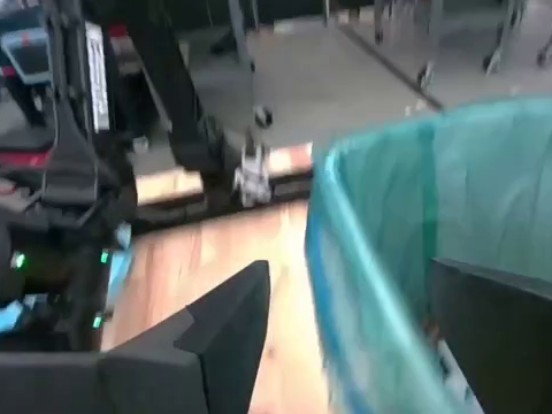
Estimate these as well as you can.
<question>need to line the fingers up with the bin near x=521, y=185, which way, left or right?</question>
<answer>right</answer>
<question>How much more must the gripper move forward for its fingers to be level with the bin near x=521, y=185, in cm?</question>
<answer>15.1 cm</answer>
